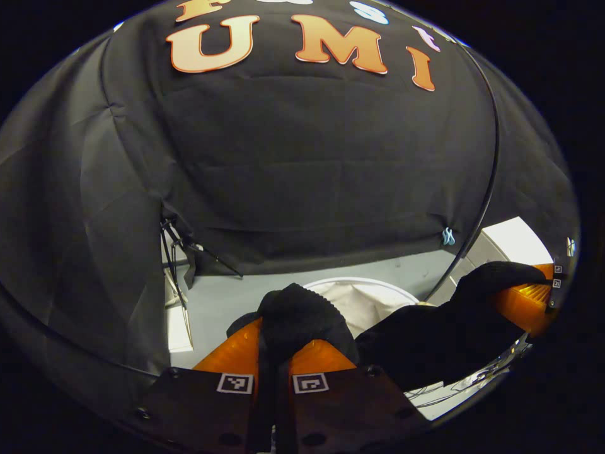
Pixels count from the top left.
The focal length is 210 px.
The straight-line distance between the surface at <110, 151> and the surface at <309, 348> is 811 mm.
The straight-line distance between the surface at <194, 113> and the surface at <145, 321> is 942 mm.
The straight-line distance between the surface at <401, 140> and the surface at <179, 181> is 938 mm.
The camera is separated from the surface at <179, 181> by 677 mm.
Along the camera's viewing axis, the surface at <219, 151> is 627 mm out.
